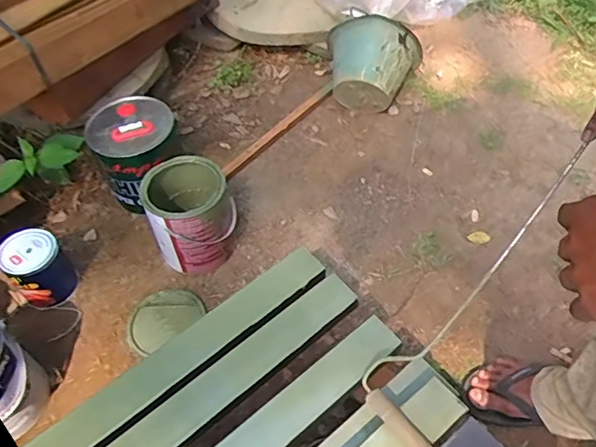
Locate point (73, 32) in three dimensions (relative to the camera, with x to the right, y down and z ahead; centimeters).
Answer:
(-45.0, -38.2, 106.3)

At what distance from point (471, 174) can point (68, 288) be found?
0.962 m

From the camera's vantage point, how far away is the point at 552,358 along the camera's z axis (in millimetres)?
970

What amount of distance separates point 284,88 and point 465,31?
673 mm

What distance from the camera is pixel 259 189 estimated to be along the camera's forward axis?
1.271 metres

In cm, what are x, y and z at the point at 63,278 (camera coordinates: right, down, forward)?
(-48.4, 11.4, 109.9)

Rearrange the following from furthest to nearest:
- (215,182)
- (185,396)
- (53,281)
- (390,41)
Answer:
1. (390,41)
2. (215,182)
3. (53,281)
4. (185,396)

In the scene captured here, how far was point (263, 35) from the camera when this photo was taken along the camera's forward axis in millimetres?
1537

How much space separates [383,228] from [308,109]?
43.6cm

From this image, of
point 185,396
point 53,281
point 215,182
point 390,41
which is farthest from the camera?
point 390,41

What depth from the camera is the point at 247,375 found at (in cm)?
68.9

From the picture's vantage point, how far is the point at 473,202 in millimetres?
1225

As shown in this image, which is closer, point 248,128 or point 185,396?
point 185,396

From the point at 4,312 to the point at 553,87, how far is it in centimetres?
151.3

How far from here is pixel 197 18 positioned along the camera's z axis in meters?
1.430

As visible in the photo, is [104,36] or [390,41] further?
[390,41]

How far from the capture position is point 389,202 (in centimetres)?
122.6

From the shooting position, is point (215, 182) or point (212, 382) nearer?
point (212, 382)

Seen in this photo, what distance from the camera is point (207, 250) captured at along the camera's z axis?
3.576 ft

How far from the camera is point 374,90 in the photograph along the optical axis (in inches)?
51.74

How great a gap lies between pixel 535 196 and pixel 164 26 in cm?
100.4

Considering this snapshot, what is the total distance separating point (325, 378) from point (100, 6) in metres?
0.922

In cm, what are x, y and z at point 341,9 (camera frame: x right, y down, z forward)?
(12.6, -61.1, 148.4)
